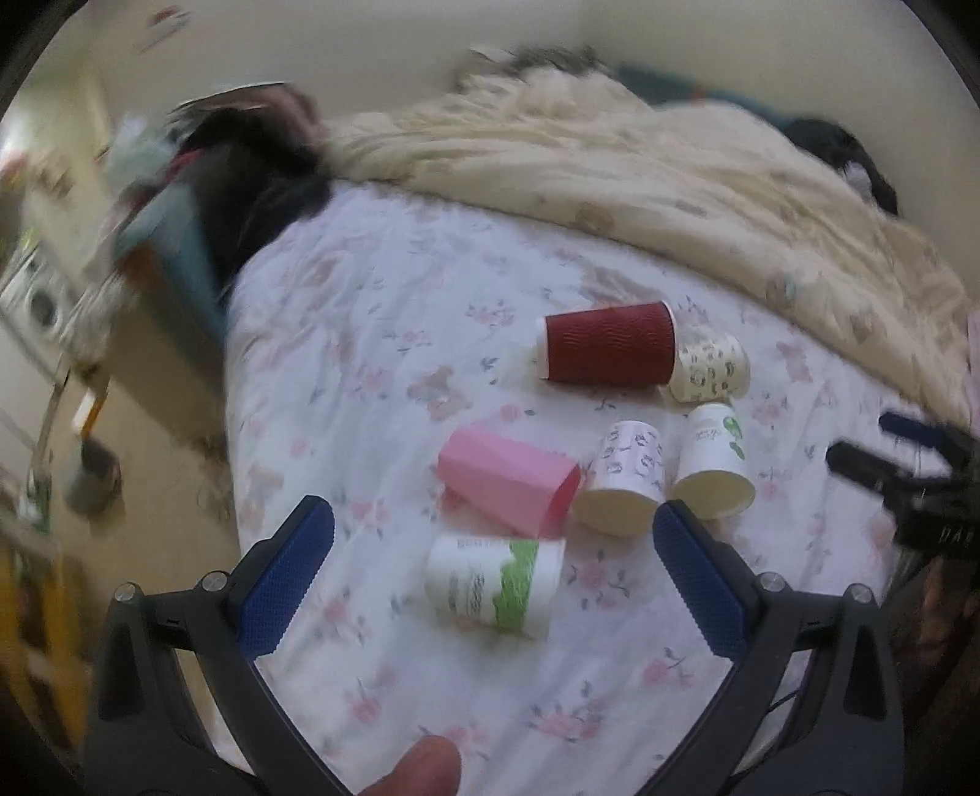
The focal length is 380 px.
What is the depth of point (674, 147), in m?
0.625
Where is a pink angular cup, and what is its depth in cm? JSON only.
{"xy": [522, 485], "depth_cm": 24.2}
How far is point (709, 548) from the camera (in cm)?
7.9
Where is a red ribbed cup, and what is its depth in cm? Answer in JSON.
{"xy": [617, 346], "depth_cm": 31.8}
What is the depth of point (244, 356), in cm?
38.6
